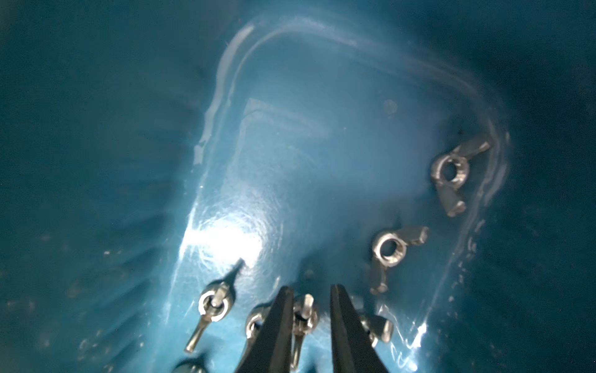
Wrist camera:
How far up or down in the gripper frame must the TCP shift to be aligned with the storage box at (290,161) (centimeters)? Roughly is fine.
5 cm up
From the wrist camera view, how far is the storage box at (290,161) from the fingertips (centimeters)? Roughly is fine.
about 6 cm
